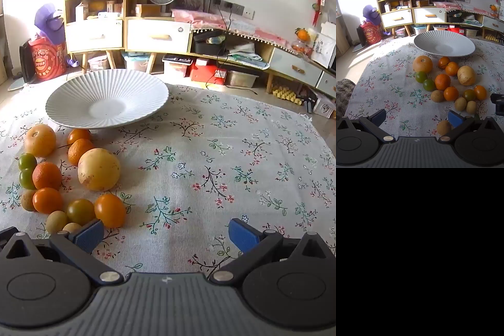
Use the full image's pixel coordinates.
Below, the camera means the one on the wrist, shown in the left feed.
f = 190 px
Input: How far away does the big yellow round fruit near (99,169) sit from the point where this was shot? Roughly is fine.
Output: Roughly 8 inches
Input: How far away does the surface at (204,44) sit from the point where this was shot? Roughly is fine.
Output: Roughly 37 inches
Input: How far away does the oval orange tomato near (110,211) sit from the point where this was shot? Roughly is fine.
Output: Roughly 7 inches
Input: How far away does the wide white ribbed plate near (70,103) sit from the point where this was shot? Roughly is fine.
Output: Roughly 12 inches
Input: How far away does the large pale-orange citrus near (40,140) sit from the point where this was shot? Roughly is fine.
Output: Roughly 9 inches
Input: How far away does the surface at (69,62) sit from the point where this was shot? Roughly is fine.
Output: Roughly 41 inches
